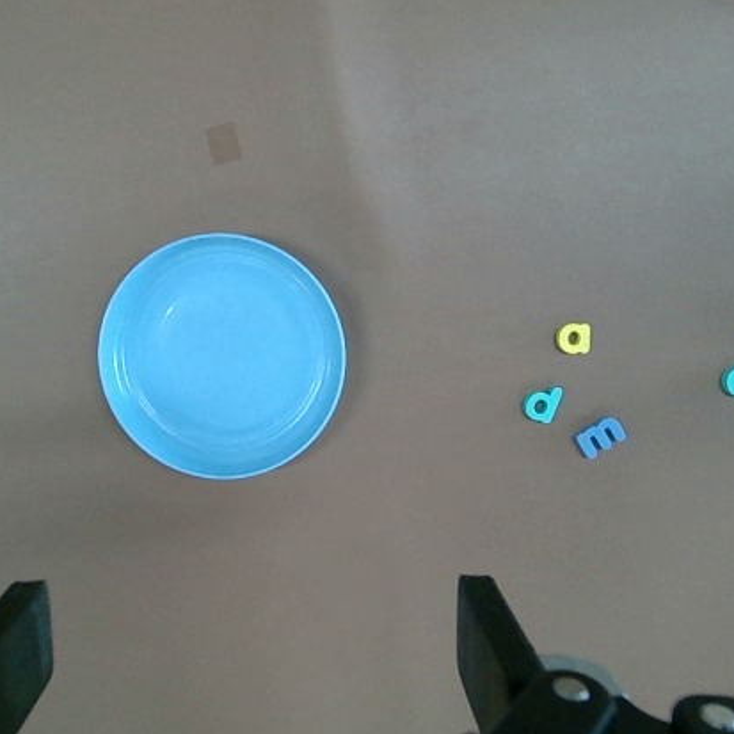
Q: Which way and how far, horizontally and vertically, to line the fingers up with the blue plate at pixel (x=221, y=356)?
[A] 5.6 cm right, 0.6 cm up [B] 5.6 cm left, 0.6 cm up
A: B
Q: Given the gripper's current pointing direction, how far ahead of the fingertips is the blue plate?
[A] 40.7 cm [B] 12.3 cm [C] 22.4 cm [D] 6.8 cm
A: A
